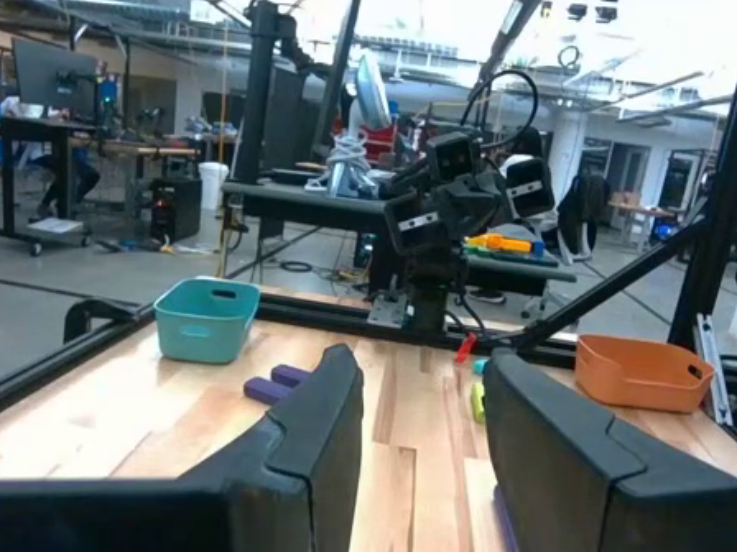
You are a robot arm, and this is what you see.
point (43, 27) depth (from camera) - 4.602 meters.
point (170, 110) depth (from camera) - 4.758 meters.
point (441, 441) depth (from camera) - 0.511 meters.
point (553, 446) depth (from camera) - 0.072 meters.
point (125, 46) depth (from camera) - 4.575 meters.
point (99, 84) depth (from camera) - 3.479 meters.
